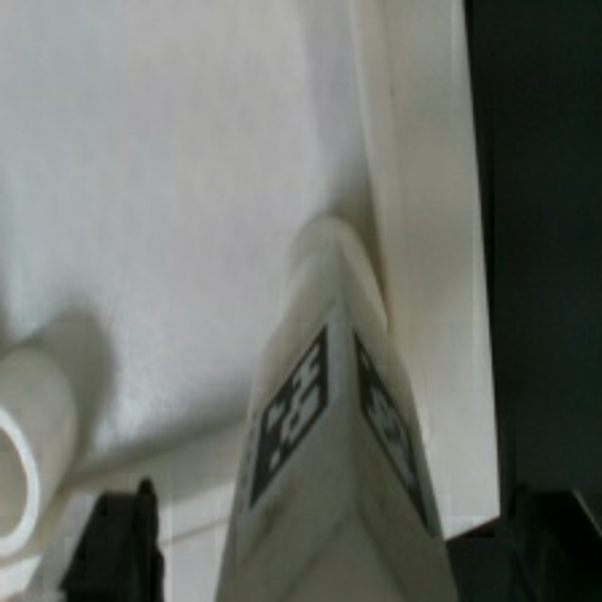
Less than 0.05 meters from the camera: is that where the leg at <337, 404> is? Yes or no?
No

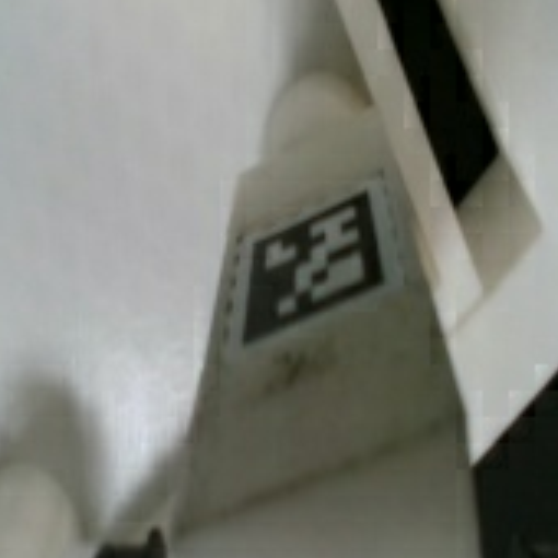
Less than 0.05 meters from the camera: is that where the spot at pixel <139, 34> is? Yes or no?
No

